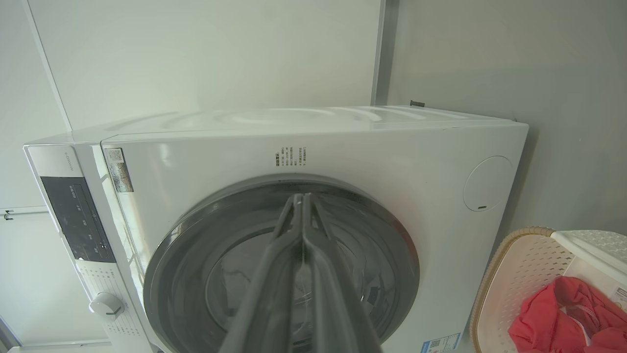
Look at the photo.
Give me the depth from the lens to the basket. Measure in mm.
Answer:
Around 385 mm.
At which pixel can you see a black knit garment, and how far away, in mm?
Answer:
I don't see the black knit garment anywhere in the frame.
